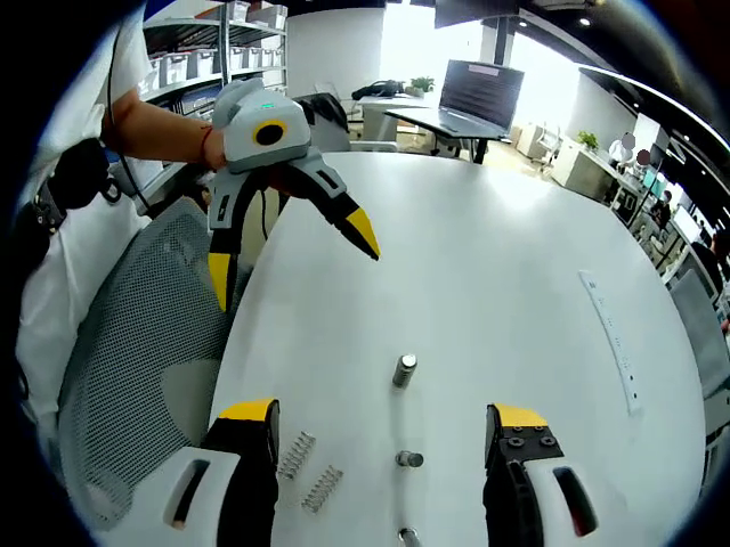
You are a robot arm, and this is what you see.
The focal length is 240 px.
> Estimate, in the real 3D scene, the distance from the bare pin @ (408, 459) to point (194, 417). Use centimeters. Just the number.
24.5
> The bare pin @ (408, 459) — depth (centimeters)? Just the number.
13.8
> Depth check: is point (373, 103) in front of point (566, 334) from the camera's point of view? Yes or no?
No
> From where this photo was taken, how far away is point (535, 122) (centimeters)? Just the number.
277.7
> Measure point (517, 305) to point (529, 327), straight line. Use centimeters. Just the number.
3.6
